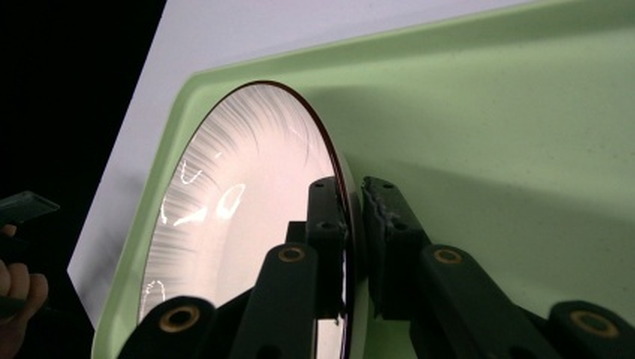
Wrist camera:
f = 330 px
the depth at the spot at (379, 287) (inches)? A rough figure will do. 3 in.
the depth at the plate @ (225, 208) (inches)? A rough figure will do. 8 in.
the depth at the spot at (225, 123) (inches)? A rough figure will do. 7 in.
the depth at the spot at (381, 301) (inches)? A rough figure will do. 3 in.
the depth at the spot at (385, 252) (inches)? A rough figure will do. 3 in.
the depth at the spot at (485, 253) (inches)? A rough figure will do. 4 in.
